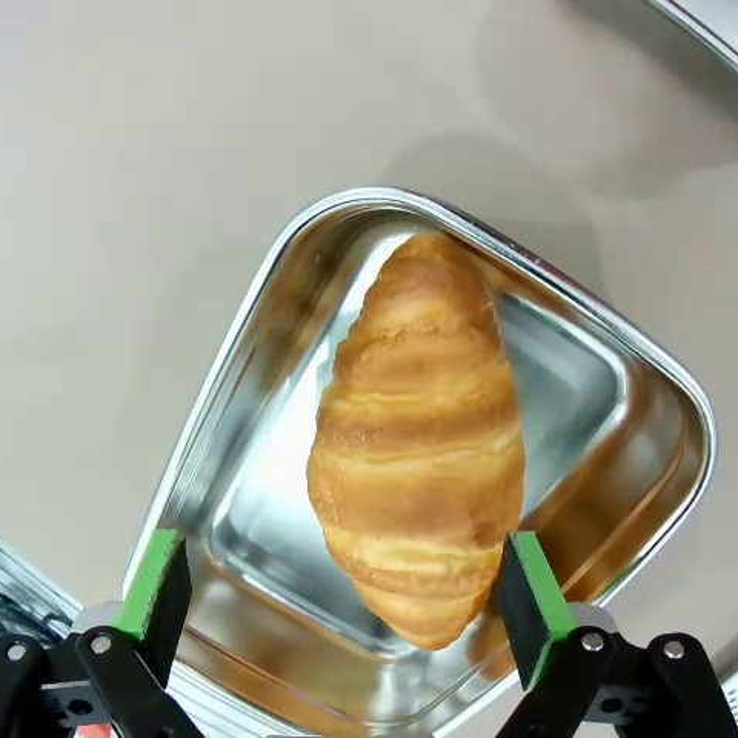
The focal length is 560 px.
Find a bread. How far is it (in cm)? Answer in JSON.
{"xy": [415, 462], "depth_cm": 14.9}
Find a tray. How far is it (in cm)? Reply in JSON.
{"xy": [282, 634], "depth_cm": 23.6}
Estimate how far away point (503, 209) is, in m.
0.16
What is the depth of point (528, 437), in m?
0.18
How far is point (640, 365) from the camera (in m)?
0.16
